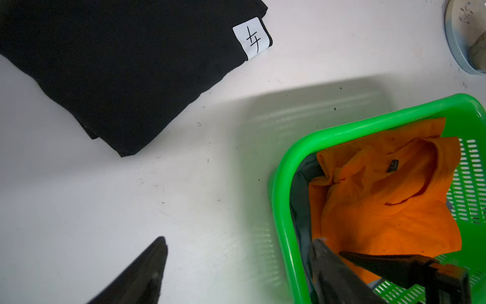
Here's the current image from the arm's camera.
distance, fingertips to the black t-shirt at (123, 60) (m): 0.228
forward reach from the fingertips to the orange t-shirt at (378, 212) (m): 0.100
the orange t-shirt at (378, 212) left-right offset relative to the gripper (m; use signs: + is left): -0.179
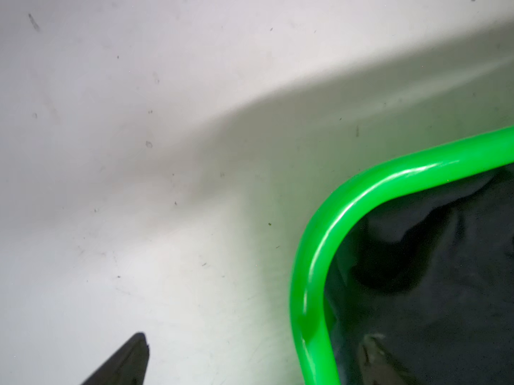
distance, fingertips to the bright green rectangular plastic basket at (449, 162) (m): 0.116
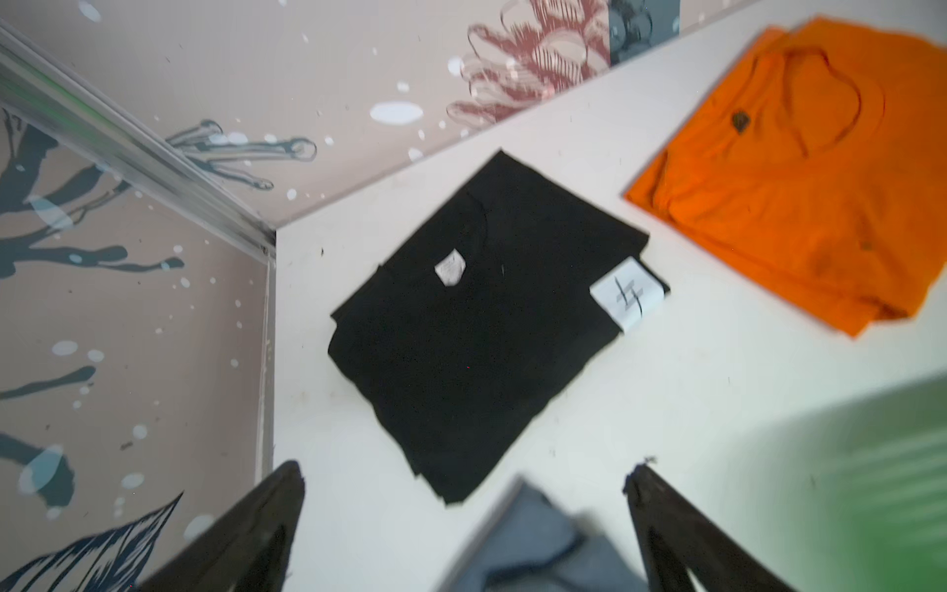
distance, fingertips to the orange t-shirt at (797, 177) (m): 0.381
